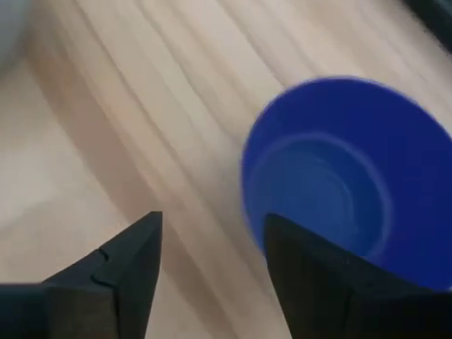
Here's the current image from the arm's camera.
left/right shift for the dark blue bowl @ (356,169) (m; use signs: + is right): +0.095
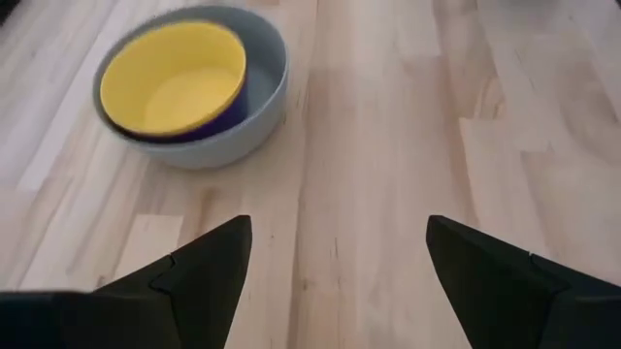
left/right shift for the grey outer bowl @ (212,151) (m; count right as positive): -0.087
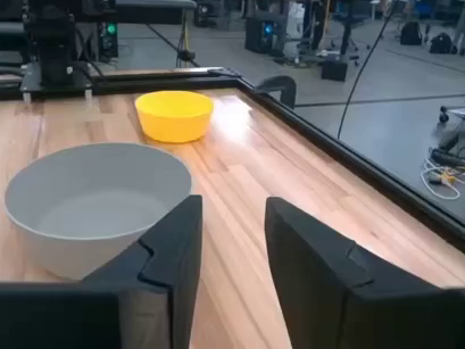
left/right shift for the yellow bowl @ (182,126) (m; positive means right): -0.045
